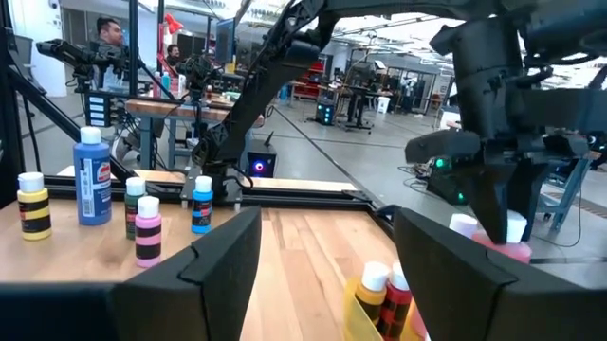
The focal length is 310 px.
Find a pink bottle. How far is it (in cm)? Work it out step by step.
Pixel: (148, 219)
Edge pixels: (136, 232), (160, 232)
Size in the image = 160 - 136 = 24 px
Real size ~ 3.1 cm
Distance = focal length * real size / size in the image = 310 * 3.1 / 24 = 40.0 cm
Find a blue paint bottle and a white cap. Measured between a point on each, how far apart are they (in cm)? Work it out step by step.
Blue paint bottle: at (91, 151), depth ~ 48.8 cm
White cap: at (376, 273), depth ~ 34.2 cm
Offset in the image plane ~ 44.3 cm
Depth offset = 48.8 - 34.2 = 14.6 cm
Total distance = sqrt(offset in the image plane**2 + depth offset**2) = sqrt(44.3**2 + 14.6**2) = 46.6 cm
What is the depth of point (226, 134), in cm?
59.4
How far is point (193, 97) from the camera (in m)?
1.917
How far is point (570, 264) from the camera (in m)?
2.427
